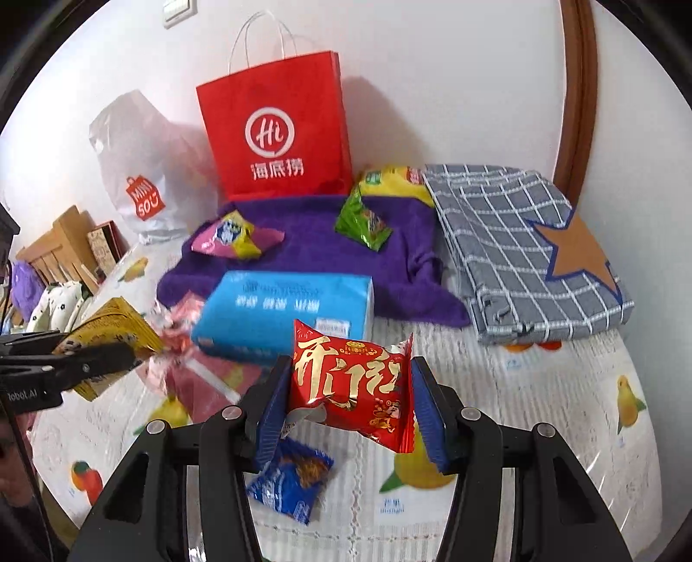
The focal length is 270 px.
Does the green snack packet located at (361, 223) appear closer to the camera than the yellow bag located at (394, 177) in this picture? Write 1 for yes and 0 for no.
1
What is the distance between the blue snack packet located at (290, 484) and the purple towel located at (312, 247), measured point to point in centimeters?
29.6 cm.
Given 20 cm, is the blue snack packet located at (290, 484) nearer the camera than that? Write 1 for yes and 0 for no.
1
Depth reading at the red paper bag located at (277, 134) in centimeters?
34.3 cm.
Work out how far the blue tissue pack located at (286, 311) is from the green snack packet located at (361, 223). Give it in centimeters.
18.3 cm.
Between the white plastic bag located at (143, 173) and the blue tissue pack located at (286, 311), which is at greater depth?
The white plastic bag.
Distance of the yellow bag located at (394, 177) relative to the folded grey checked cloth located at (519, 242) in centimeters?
23.1 cm.
